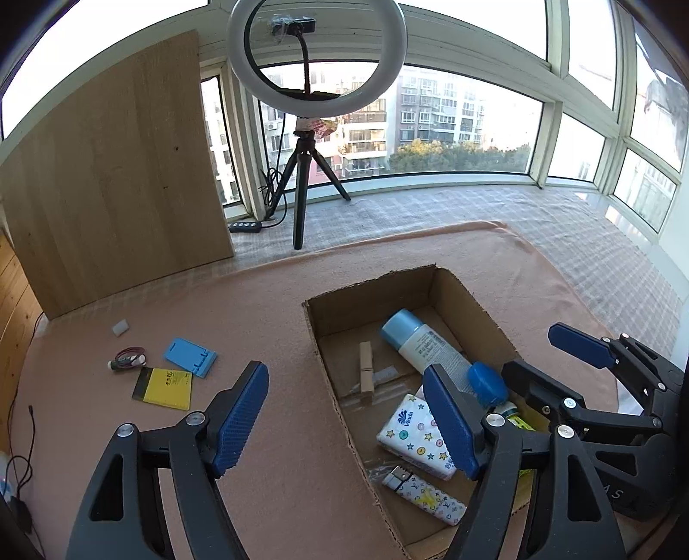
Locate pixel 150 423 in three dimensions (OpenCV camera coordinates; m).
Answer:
(-0.233, 0.153, 0.225)

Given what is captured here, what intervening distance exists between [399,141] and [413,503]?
0.681 meters

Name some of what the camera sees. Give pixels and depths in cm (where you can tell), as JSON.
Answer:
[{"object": "white scrap", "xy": [121, 328], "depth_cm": 31.3}, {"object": "ring light", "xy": [317, 56]}]

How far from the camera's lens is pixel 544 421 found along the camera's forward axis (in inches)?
6.87

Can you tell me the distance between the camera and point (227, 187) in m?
0.495

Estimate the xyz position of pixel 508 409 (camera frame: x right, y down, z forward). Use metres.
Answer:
(0.156, 0.110, 0.203)

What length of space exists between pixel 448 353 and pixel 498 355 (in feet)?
0.180

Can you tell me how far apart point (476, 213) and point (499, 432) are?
579 millimetres

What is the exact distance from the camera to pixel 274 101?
31.8cm

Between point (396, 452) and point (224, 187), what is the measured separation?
1.835ft

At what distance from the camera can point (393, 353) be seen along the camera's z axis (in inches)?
11.40

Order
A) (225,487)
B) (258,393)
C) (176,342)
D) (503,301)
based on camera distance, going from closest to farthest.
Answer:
(258,393)
(225,487)
(176,342)
(503,301)

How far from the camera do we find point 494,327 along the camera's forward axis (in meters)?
0.240

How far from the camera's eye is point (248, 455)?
21.5cm

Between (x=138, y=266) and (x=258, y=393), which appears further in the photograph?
(x=138, y=266)

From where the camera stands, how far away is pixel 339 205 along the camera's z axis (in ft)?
1.799

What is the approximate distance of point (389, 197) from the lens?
57.3 centimetres

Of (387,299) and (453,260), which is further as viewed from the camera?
(453,260)
